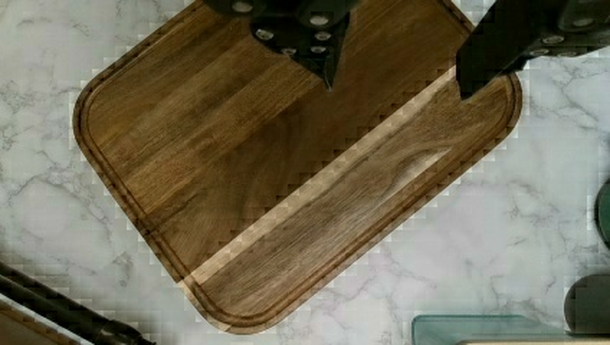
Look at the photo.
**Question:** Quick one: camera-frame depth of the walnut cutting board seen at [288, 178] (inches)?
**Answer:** About 17.5 in.

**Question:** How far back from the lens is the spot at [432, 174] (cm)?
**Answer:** Somewhere near 44.3 cm.

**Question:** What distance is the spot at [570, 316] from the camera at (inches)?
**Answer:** Roughly 16.9 in.

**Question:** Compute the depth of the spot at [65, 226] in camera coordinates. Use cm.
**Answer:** It's about 45.6 cm away.

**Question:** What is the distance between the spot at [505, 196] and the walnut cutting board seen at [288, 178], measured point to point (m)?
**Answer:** It comes to 0.219 m.

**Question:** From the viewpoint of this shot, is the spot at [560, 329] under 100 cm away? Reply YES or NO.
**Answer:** YES

